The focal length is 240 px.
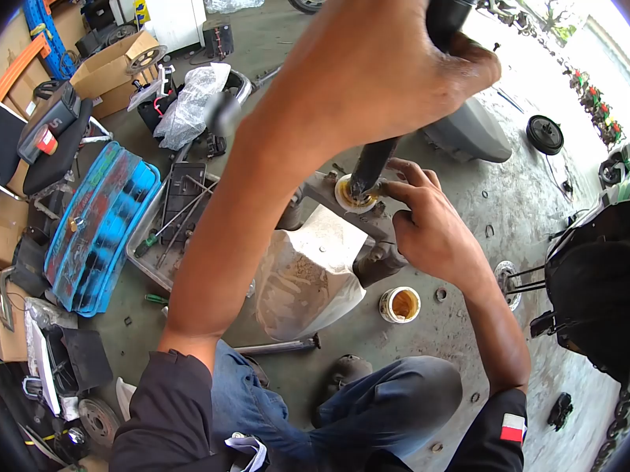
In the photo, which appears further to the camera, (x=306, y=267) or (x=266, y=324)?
(x=266, y=324)

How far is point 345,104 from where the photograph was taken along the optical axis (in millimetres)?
90

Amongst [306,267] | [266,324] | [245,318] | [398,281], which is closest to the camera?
[306,267]

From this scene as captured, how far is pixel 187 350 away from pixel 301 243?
0.259 m

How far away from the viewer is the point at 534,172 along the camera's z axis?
103.3 centimetres

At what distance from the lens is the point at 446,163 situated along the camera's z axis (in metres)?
0.889

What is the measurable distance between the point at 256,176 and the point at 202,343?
0.204 meters

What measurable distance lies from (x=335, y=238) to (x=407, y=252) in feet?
0.758

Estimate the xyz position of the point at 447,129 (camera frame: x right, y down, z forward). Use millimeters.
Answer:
(465, -372, 700)

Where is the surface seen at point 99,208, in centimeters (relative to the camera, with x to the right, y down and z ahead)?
(-65.3, -8.1, 51.2)

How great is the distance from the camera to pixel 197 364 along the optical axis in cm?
20.4

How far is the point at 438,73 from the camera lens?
0.074 metres

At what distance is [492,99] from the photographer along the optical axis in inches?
47.75

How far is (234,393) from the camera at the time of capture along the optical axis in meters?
0.257

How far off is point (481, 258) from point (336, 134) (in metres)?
0.189

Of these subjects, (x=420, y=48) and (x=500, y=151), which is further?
(x=500, y=151)

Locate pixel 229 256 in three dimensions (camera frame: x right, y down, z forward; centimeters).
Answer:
(-5.8, 1.4, 15.8)

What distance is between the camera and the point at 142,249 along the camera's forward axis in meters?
0.664

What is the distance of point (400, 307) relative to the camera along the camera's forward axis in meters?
0.694

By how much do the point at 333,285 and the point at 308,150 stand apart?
316 millimetres

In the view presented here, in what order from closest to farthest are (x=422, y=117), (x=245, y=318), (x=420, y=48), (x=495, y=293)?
(x=420, y=48) → (x=422, y=117) → (x=495, y=293) → (x=245, y=318)

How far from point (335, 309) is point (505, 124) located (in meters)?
1.688

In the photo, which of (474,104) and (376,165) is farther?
(474,104)
